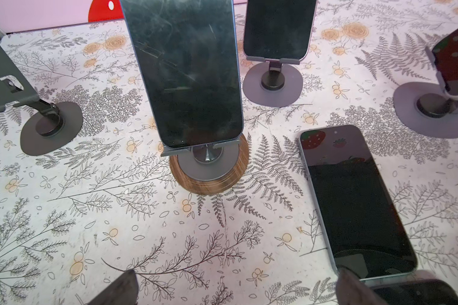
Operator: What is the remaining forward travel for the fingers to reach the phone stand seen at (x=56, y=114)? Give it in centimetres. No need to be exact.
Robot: 22
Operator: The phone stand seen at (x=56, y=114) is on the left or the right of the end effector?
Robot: left
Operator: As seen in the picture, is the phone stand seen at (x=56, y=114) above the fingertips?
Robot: yes
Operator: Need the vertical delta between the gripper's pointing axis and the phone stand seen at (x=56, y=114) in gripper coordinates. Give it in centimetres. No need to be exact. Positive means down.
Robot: -2
